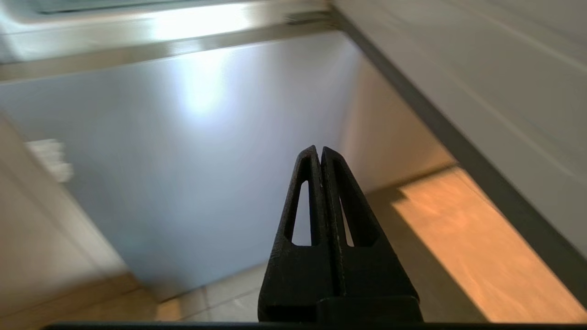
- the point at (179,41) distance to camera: 50.7 cm
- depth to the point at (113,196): 58.9 cm
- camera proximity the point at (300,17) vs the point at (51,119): the point at (51,119)
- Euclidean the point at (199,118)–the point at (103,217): 30.1 cm
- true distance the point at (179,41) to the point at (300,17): 23.5 cm
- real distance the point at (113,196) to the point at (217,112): 27.1 cm
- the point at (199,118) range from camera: 56.0 cm
